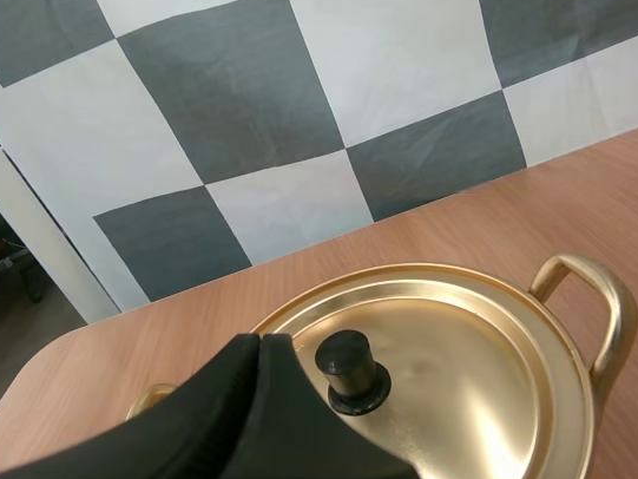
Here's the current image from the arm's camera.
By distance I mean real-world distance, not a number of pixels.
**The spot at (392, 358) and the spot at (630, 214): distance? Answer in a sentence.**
Measured in 3D, the distance from the spot at (392, 358) to the spot at (630, 214) is 24.5 centimetres.

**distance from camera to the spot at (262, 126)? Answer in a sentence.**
From the lens, the spot at (262, 126) is about 44.0 centimetres away.

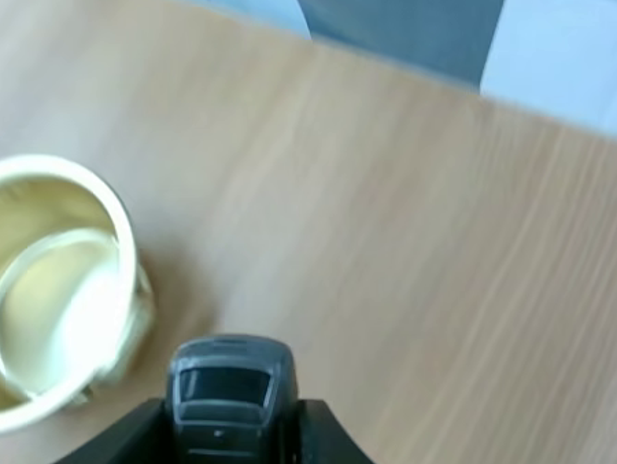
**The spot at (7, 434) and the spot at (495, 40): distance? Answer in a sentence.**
Measured in 3D, the distance from the spot at (7, 434) to the spot at (495, 40) is 41.0 centimetres.

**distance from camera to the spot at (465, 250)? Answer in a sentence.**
From the lens, the spot at (465, 250) is about 33.4 centimetres away.

